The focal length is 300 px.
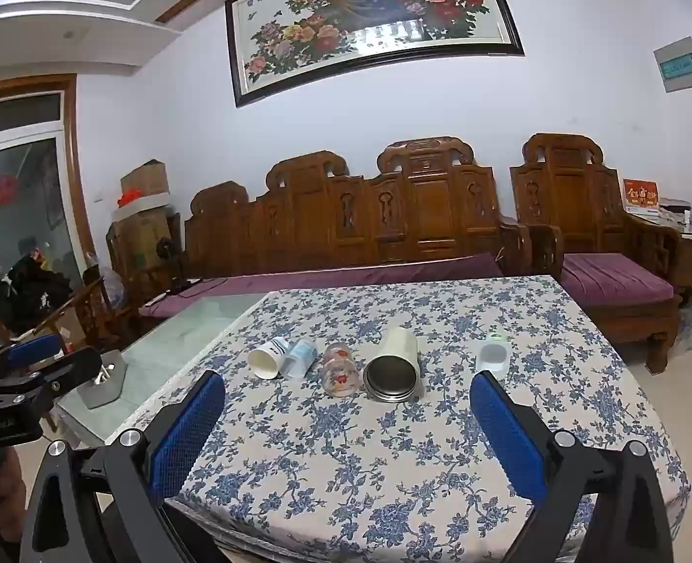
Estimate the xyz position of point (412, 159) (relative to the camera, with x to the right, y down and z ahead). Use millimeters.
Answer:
(354, -658, 1506)

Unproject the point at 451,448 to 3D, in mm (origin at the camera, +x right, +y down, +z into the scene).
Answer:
(144, 226, 349)

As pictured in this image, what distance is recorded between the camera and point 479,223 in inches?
56.61

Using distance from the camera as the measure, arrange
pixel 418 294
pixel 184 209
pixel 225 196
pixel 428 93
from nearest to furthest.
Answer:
1. pixel 418 294
2. pixel 428 93
3. pixel 225 196
4. pixel 184 209

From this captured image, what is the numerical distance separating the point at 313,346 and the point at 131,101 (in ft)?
9.79

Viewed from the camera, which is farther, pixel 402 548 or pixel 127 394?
pixel 127 394

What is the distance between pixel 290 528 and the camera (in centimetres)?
26.6

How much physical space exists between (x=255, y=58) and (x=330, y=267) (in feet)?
4.94

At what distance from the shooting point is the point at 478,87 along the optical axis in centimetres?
127.8

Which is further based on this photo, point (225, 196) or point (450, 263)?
point (225, 196)

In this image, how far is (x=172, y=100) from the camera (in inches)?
71.57

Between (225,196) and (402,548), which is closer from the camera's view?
(402,548)

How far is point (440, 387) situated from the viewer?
0.47m

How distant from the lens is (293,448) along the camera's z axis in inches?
15.60

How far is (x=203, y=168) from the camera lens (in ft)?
6.37

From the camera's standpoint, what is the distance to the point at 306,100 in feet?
5.18

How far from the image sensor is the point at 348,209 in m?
1.66

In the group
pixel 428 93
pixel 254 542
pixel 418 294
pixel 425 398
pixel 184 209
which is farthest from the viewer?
pixel 184 209

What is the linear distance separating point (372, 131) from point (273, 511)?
1.70 m

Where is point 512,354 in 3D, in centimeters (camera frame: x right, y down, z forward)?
(32.3, 13.9, 51.1)

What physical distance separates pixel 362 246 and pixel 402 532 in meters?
1.50

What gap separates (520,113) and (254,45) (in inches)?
67.25

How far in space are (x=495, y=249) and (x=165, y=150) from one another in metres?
2.50
